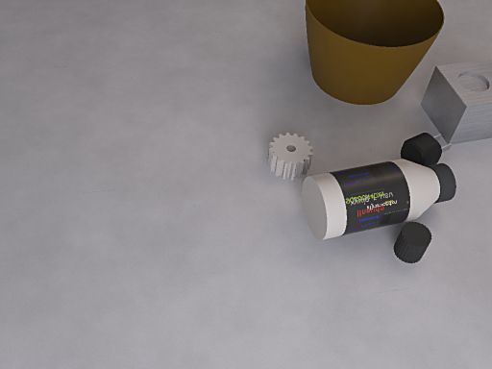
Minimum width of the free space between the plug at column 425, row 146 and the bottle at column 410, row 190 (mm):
12
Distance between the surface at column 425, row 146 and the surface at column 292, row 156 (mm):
110
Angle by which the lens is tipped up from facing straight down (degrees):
40
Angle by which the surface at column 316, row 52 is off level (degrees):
76
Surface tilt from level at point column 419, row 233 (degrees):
0
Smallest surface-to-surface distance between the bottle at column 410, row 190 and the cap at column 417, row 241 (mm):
4
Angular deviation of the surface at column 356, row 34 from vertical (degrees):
15
